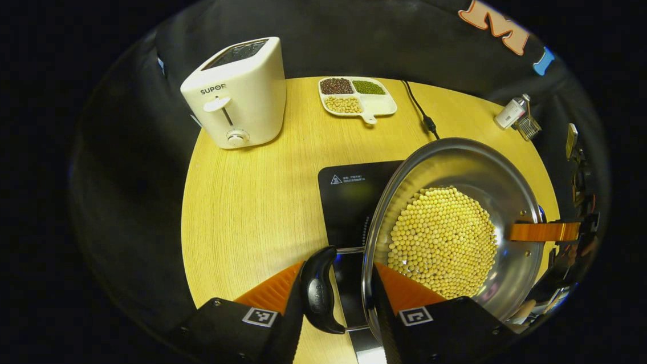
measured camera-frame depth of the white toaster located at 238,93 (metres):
0.200
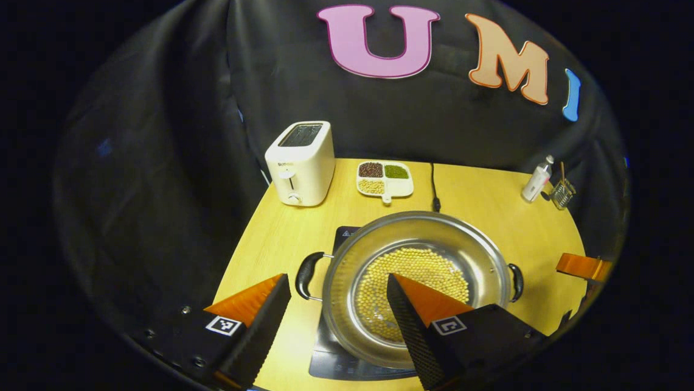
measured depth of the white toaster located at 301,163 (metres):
0.402
